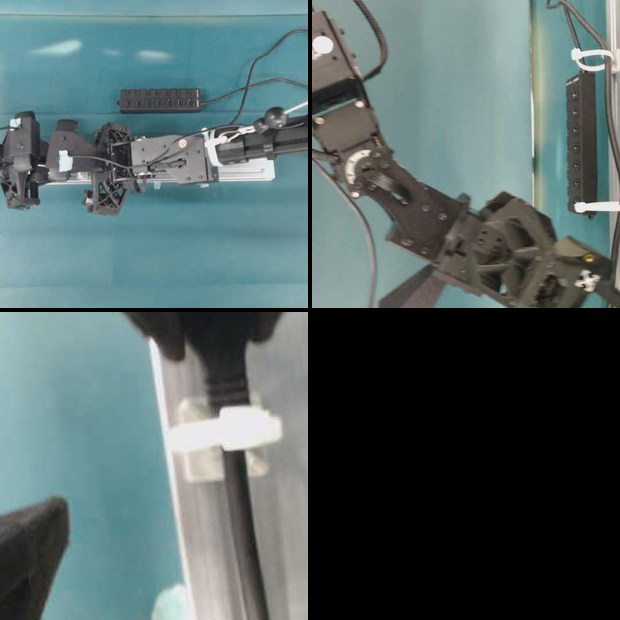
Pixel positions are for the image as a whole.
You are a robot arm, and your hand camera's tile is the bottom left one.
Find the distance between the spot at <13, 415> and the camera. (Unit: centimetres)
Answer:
The camera is 21.4 cm from the spot at <13, 415>.
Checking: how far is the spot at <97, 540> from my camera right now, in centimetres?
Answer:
Estimated at 21.4 cm.
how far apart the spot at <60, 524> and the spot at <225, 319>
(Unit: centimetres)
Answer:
About 5.5 cm apart.
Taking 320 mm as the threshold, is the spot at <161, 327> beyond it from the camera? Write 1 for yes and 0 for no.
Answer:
0
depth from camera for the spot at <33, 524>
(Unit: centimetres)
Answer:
Somewhere near 13.2 cm.
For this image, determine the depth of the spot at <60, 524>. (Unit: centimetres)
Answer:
About 15.1 cm from the camera.
